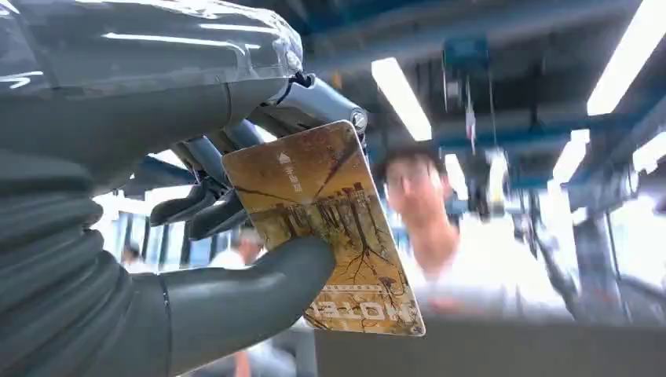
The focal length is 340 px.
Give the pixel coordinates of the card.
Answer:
[326, 228]

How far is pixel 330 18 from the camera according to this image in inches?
92.27
